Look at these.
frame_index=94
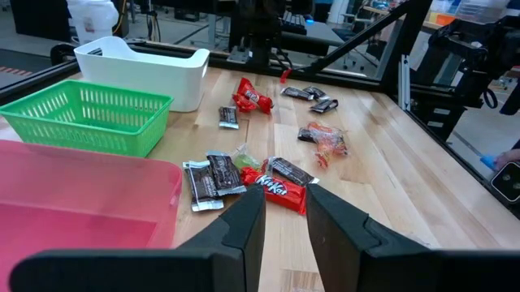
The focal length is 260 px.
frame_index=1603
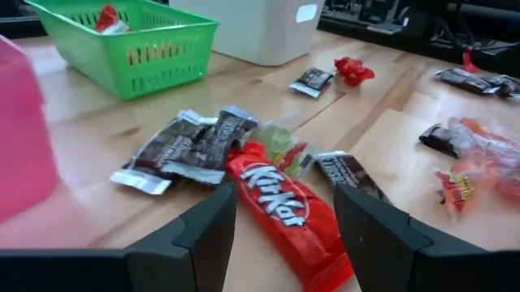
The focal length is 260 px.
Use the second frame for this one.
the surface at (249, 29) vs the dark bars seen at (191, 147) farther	The surface at (249, 29).
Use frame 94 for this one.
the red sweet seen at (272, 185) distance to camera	0.295 metres.
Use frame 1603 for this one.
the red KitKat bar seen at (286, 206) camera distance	0.124 metres.
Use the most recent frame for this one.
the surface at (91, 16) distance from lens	0.282 metres.
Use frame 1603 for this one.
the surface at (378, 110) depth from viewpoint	0.256 metres.
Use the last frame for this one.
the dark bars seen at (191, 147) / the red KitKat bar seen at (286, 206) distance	0.070 metres.
